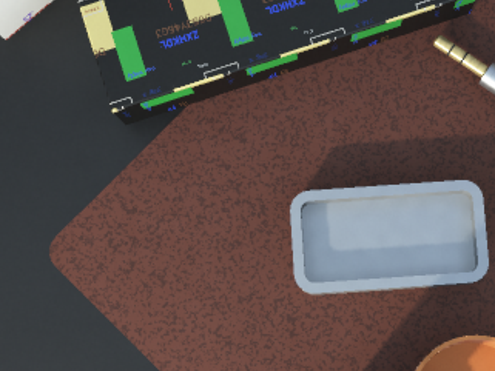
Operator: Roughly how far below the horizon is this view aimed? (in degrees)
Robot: 79
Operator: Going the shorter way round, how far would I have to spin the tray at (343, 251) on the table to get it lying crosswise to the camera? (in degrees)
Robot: 3
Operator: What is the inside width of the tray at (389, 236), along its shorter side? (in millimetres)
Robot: 39
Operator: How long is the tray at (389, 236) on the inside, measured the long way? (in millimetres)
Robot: 82
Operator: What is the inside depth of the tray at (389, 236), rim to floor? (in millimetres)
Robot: 10
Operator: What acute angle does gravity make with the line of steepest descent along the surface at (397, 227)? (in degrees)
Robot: 90
